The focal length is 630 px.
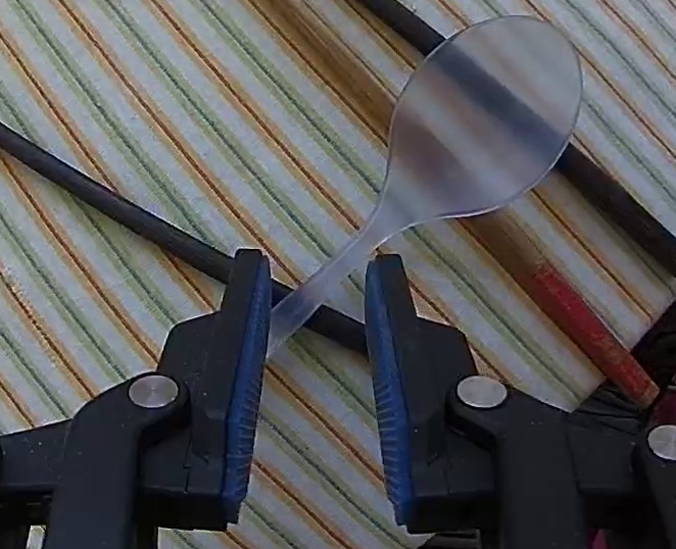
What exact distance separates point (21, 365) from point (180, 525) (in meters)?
0.082

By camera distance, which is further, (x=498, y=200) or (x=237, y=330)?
(x=498, y=200)

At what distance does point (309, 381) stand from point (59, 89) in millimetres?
92

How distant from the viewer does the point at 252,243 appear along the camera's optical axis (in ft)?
0.463

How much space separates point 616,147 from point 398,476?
0.110 metres

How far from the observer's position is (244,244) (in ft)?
0.463

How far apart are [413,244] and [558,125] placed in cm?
4.3

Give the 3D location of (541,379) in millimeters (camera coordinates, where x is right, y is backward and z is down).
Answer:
(48, -146, 27)

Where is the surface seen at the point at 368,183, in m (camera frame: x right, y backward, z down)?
(0.007, -0.143, -0.021)

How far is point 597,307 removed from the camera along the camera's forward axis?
14.6 centimetres

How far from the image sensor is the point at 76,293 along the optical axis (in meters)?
0.139

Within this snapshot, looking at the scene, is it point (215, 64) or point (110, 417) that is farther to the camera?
point (215, 64)

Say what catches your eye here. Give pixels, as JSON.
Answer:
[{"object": "clear plastic spoon", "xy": [480, 122]}]

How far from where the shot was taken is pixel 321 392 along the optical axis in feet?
0.465

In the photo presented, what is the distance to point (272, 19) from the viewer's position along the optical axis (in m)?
0.142

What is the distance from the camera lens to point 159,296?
0.458ft

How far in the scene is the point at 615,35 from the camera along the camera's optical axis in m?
0.147
